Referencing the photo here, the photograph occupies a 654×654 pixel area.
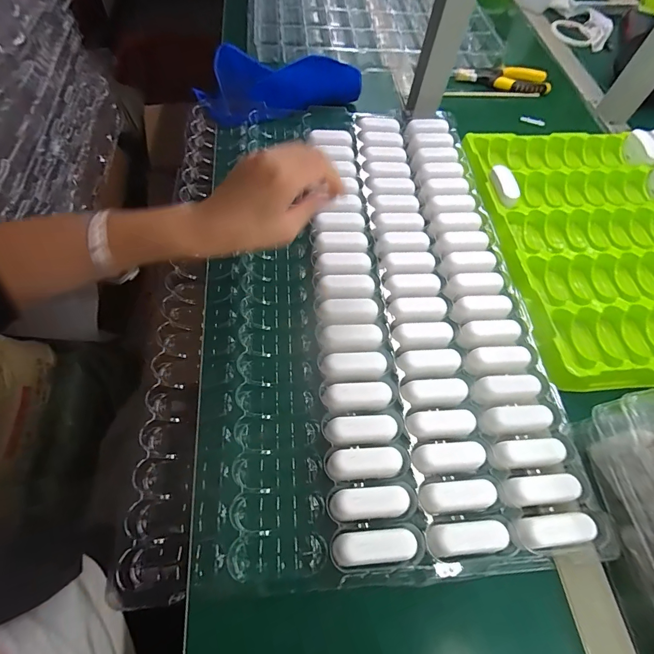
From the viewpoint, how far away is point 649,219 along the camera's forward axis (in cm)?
50.5

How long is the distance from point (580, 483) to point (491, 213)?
0.32m

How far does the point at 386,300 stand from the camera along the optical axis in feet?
1.33

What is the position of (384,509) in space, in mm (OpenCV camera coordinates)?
(46, 147, 299)

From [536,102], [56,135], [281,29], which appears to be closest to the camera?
[281,29]

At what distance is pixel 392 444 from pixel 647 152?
1.922 feet

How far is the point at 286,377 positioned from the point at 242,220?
15.7 centimetres

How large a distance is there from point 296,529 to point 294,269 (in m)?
0.27

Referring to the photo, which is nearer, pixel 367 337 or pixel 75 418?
pixel 367 337

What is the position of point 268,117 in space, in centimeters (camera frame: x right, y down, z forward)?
(-8.6, -31.0, 54.8)

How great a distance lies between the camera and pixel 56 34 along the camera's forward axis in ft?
2.39

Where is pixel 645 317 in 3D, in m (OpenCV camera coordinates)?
(0.361, -0.010, 0.419)

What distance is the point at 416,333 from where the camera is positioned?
379 mm

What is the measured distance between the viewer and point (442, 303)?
1.322 ft

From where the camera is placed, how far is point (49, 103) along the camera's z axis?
71.0 cm

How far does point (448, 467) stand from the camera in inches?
12.73

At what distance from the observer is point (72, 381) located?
35.20 inches

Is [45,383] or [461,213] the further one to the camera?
[45,383]

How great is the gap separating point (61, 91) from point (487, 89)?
83.4 cm

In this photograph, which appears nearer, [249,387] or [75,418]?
[249,387]

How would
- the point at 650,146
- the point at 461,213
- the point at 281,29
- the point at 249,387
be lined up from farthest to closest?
the point at 281,29 > the point at 650,146 > the point at 461,213 > the point at 249,387

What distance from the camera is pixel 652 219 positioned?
1.660ft

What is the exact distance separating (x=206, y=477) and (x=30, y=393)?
696 mm
